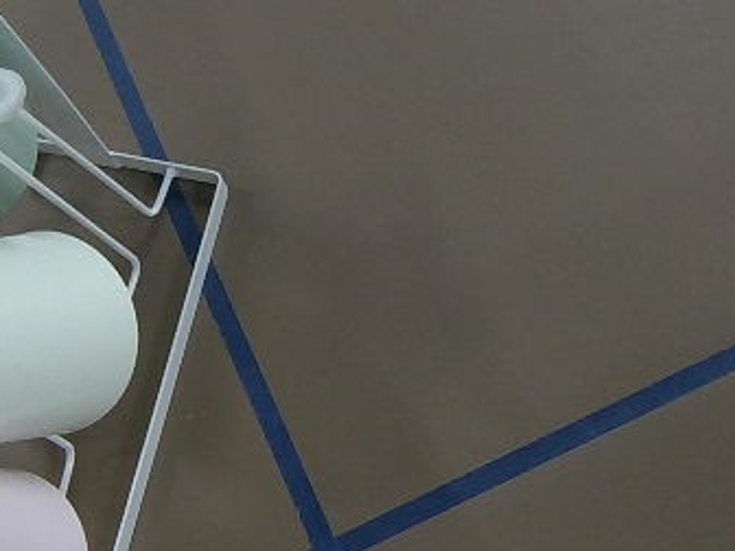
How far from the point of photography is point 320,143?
481 millimetres

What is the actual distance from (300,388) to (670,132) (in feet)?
0.667

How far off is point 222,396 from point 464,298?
116 mm

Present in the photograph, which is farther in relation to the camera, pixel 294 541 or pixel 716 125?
pixel 716 125

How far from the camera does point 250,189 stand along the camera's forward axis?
0.477m

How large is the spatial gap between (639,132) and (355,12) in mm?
149

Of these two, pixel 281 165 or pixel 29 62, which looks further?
pixel 281 165

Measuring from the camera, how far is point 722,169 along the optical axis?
0.456m

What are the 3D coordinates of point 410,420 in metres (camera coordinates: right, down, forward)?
(0.018, 0.063, 0.436)

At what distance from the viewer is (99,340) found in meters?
0.347

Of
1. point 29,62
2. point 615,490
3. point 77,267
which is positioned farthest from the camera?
point 615,490

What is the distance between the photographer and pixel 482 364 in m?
0.441

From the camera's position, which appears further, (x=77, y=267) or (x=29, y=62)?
(x=29, y=62)

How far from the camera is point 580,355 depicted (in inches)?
17.22

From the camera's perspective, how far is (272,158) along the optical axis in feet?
1.577

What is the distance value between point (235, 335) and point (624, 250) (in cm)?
17.7

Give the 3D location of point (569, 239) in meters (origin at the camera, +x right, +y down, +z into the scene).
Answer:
(0.090, -0.016, 0.454)

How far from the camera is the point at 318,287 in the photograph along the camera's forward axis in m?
0.459

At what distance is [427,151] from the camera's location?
47.4 cm

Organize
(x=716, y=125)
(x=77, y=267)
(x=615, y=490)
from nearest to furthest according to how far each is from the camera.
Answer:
(x=77, y=267) → (x=615, y=490) → (x=716, y=125)

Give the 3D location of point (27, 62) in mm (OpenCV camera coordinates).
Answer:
(-128, -80, 382)

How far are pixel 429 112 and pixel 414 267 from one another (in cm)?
7.7

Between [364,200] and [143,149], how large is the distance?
11.1cm
